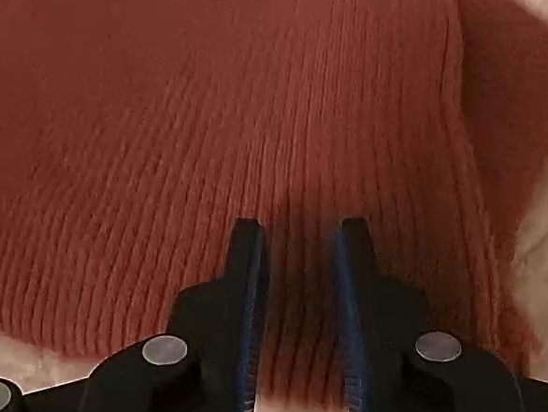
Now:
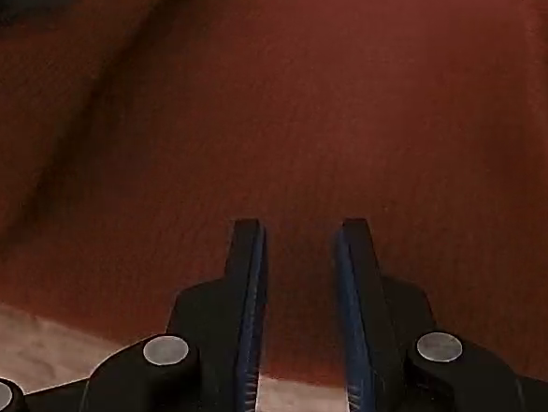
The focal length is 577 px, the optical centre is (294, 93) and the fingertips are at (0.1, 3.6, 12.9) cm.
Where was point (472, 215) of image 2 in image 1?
[389, 219]
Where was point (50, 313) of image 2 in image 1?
out of view
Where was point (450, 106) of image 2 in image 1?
[369, 106]
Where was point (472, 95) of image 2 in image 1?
[393, 95]
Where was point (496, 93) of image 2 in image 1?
[422, 94]
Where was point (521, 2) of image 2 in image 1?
[450, 2]
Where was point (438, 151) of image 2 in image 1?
[355, 152]
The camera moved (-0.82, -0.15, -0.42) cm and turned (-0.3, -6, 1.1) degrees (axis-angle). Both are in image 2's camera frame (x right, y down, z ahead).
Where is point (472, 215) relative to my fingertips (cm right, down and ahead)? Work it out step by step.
In image 1: (389, 219)
Lens distortion: too large to triangulate
Estimated depth ≈ 13.4 cm
Right of the camera ≈ 4.4 cm
Down from the camera ≈ 3.0 cm
Offset = (right, down, depth) - fingertips = (4.4, 3.0, 13.4) - (0.1, 3.6, 12.9) = (4.3, -0.6, 0.5) cm
Between the fingers? maybe
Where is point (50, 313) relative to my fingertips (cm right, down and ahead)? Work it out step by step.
In image 1: out of view, so can't triangulate
Estimated depth ≈ 16.8 cm
Right of the camera ≈ -8.0 cm
Down from the camera ≈ 7.2 cm
Offset = (right, down, depth) - fingertips = (-8.0, 7.2, 16.8) - (0.1, 3.6, 12.9) = (-8.1, 3.6, 3.9) cm
Between the fingers? no
